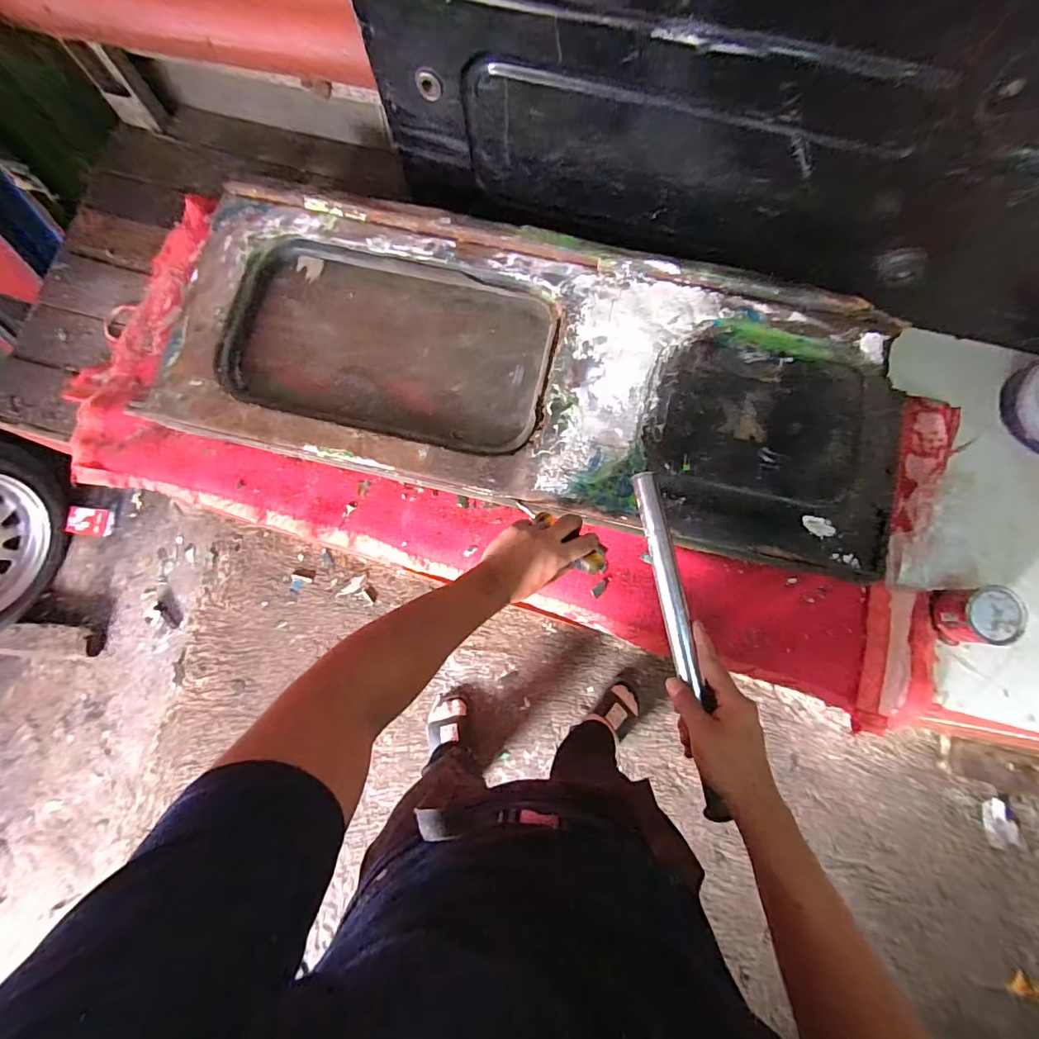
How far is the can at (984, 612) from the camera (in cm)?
64.3
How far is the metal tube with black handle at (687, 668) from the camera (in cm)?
48.1
